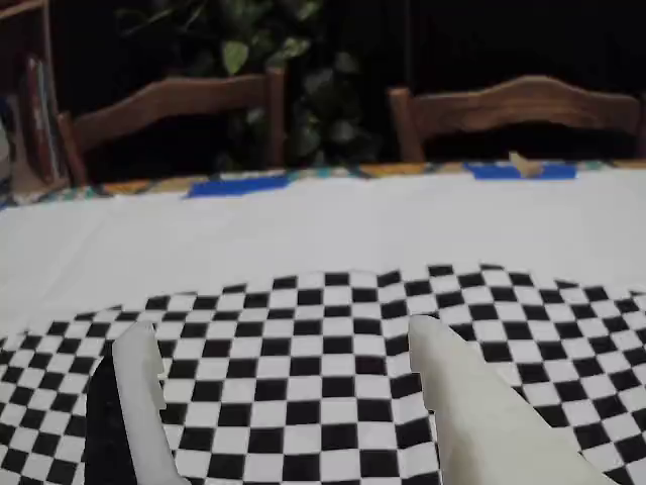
Q: Check: the spot at pixel (537, 364) nearer than 200 mm to camera? Yes or no?
A: No.
Q: Tell me whether the spot at pixel (607, 292) is closer to the camera than the spot at pixel (129, 27). Yes or no?
A: Yes.
Q: Which is at a greater distance from the camera, the spot at pixel (185, 244) or the spot at pixel (232, 288)? Reply in plain English.
A: It would be the spot at pixel (185, 244).
Q: Could you estimate how far the spot at pixel (167, 125) is from the camera? Reply in plain English.
A: 1013 mm, roughly.
Q: i need the depth for the spot at pixel (29, 380)
Reply in plain English.
A: It's about 308 mm away.
Q: Please give distance of the spot at pixel (129, 27) from the spot at pixel (29, 380). Reply in plain English.
A: I get 690 mm.
Q: What distance is there between the spot at pixel (232, 288) and the spot at pixel (185, 244)? Reply in plain English.
A: Roughly 97 mm in a straight line.
